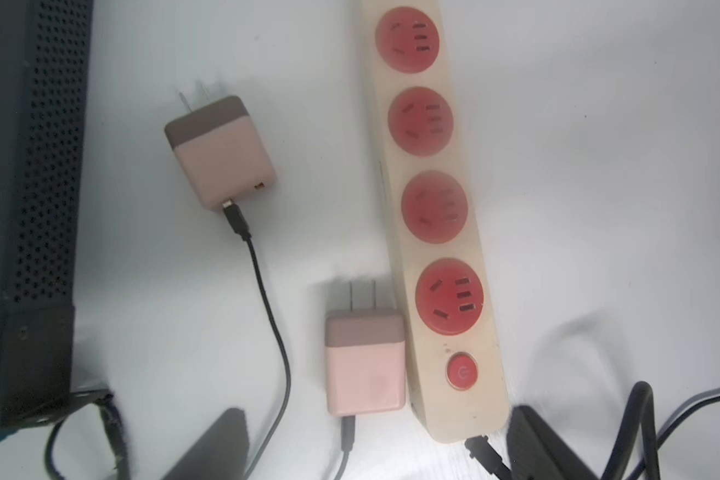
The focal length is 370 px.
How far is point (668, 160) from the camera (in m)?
0.26
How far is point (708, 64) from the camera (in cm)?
27.9
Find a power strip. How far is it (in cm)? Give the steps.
Pixel: (459, 397)
Edge pixels: (385, 205), (467, 191)
Apparent size = √((467 - 385)² + (205 - 191)²) = 83 px
Real size ≈ 4.5 cm
Depth = focal length × real size / apparent size = 370 × 4.5 / 83 = 20.1 cm
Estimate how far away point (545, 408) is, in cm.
22.5
